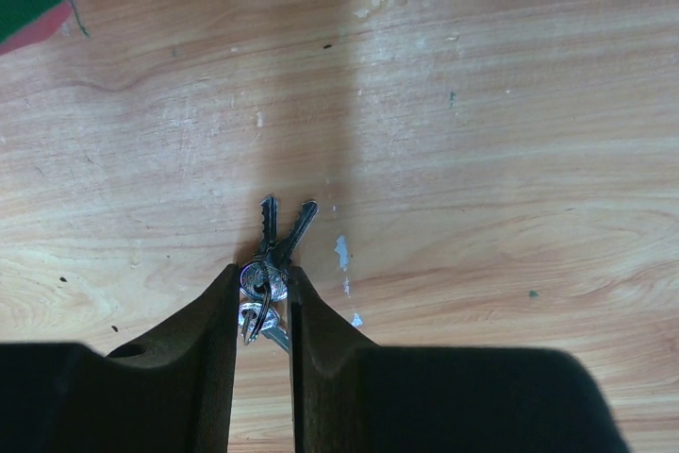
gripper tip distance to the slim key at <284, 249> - 1.4cm.
